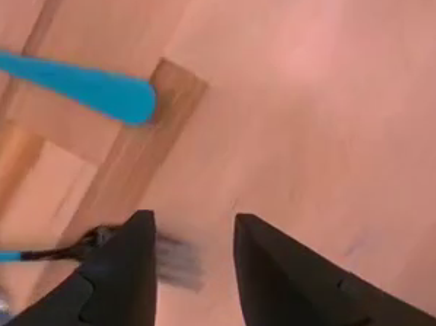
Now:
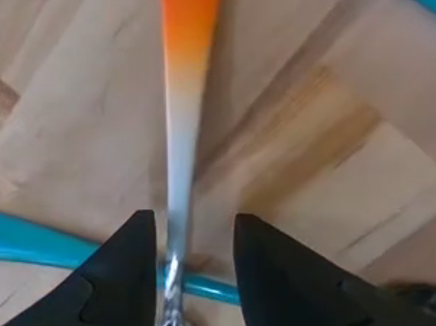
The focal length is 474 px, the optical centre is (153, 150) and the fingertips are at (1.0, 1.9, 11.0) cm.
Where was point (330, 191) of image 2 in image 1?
[34, 183]
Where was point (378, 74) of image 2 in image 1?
[34, 119]
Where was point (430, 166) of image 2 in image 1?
[75, 159]
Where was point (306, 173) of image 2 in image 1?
[20, 176]
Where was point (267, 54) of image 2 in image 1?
out of view
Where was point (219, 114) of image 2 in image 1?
out of view
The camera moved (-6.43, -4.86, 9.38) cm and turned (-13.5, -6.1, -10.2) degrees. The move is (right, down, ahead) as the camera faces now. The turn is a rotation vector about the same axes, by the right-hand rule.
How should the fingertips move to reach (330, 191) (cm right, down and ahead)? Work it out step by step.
Same point in image 1: (34, 183)
Lens distortion: small
Without the rotation = (34, 183) rotated by (13.5, 6.1, 10.2) degrees = (91, 54)
Shift in x = 91 − 330 = -239 px
Pixels from centre = 91 − 153 = -62 px
Depth = (focal length × move right − pixels from centre × move ahead) / shift = (474 × (-6.43) − (-62) × 9.38) / (-239) = (-3047.82 − (-581.56)) / (-239) = -2466.26 / (-239) = 10.3 cm
Right of the camera = (x − centre x) × depth / focal length = (330 − 153) × 10.3 / 474 = 3.8 cm
Down from the camera = (y − centre y) × depth / focal length = (191 − 150) × 10.3 / 474 = 0.9 cm
Offset = (right, down, depth) − fingertips = (3.8, 0.9, 10.3) − (1.0, 1.9, 11.0) = (2.8, -1.0, -0.7) cm
Between the fingers? maybe
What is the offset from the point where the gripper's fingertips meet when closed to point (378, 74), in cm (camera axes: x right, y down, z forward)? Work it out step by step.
Same point in image 1: (34, 119)
Lens distortion: small
Without the rotation = (34, 119) rotated by (13.5, 6.1, 10.2) degrees = (100, -12)
Shift in x = 100 − 378 = -278 px
Pixels from centre = 100 − 153 = -53 px
Depth = (focal length × move right − pixels from centre × move ahead) / shift = (474 × (-6.43) − (-53) × 9.38) / (-278) = (-3047.82 − (-497.14)) / (-278) = -2550.68 / (-278) = 9.2 cm
Right of the camera = (x − centre x) × depth / focal length = (378 − 153) × 9.2 / 474 = 4.4 cm
Down from the camera = (y − centre y) × depth / focal length = (74 − 150) × 9.2 / 474 = -1.5 cm
Offset = (right, down, depth) − fingertips = (4.4, -1.5, 9.2) − (1.0, 1.9, 11.0) = (3.4, -3.4, -1.8) cm
Between the fingers? no
